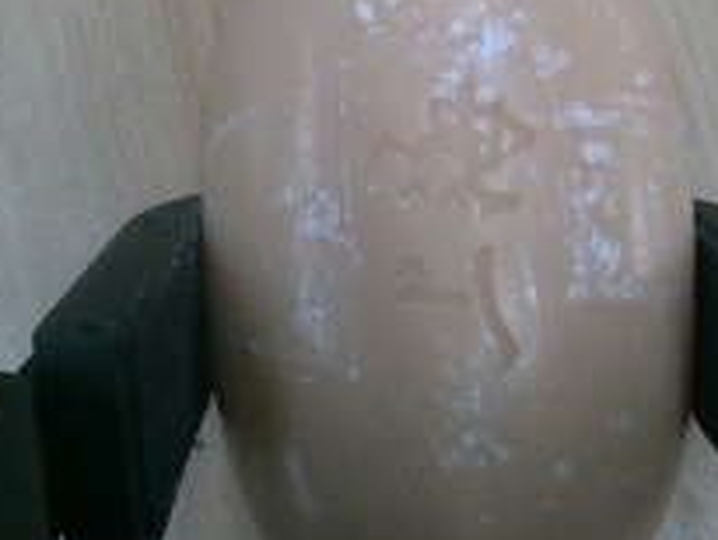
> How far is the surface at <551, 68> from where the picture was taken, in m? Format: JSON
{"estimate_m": 0.070}
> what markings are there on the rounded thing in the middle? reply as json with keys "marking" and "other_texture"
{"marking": "engraved lines forming a character-like design", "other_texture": "whitish shiny specks and faint scratches"}
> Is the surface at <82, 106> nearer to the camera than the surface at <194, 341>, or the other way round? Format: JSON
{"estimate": "surface at <194, 341>"}
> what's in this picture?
a close-up of a smooth, peach-tan rounded object with an engraved design, sitting between two black gripper fingers over a light wood-grain surface.
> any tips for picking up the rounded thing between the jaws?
grip it gently but securely on both sides, since its smooth, curved surface could slip.
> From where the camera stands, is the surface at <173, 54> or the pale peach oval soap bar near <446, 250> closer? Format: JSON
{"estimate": "pale peach oval soap bar near <446, 250>"}
